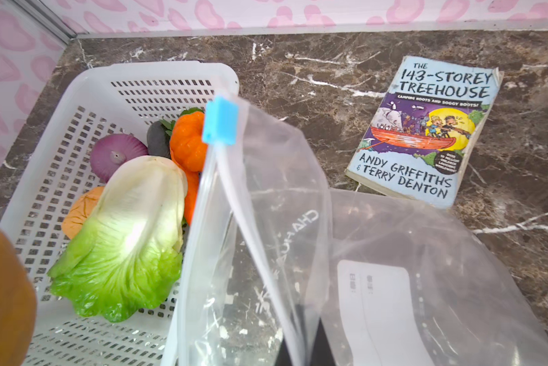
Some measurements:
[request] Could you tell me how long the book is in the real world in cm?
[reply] 20.0
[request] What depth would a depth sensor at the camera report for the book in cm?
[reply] 29.4
